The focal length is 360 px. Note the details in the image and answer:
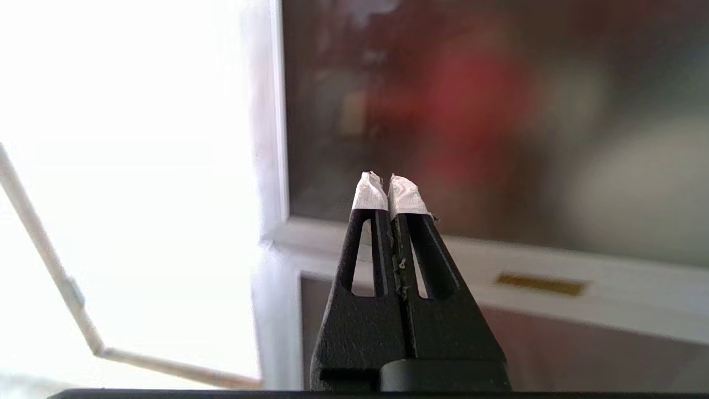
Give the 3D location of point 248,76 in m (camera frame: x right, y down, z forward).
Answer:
(-0.092, -0.107, 0.309)

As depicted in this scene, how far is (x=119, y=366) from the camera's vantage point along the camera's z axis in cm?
103.2

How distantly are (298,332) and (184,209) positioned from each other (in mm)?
384

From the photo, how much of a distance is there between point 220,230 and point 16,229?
1.650ft

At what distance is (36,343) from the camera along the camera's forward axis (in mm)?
1061

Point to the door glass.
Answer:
(471, 111)

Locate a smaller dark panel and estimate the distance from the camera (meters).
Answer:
(554, 354), 0.406 meters

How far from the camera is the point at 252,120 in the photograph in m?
0.326

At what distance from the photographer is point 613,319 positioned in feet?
1.202

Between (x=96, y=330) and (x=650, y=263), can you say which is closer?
(x=650, y=263)

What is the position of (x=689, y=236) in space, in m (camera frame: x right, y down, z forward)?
(0.308, 0.033, 0.324)

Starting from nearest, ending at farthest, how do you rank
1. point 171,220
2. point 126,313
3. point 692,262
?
1. point 692,262
2. point 171,220
3. point 126,313

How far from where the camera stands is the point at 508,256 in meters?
0.357

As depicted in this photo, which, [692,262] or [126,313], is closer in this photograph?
[692,262]

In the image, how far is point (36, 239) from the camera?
82.2cm

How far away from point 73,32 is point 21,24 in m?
0.093

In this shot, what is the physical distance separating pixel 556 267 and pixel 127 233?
32.23 inches

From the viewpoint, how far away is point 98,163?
692 mm

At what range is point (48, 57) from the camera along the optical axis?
59.4 centimetres
